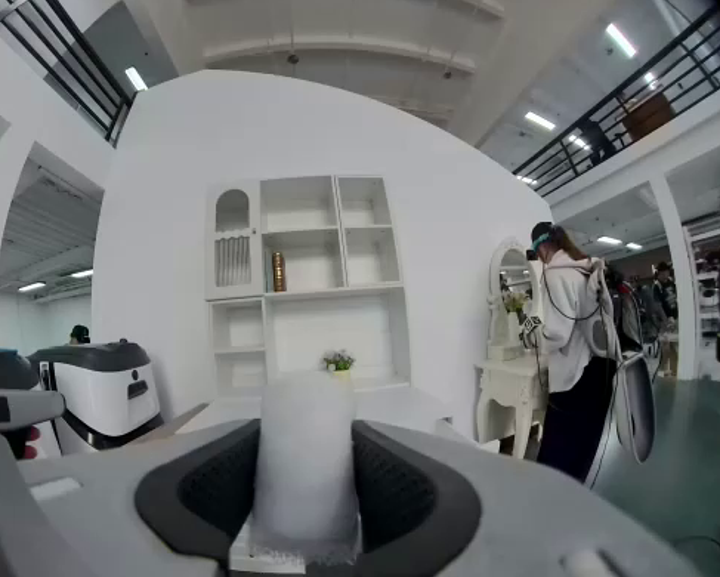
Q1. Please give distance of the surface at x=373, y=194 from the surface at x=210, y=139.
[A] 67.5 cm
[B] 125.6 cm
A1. B

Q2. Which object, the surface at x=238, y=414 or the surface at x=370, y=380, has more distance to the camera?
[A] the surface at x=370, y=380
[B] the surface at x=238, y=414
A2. A

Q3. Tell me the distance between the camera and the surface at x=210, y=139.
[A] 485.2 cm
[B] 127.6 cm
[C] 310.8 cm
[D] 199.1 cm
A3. B

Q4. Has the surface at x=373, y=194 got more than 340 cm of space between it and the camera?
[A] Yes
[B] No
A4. B

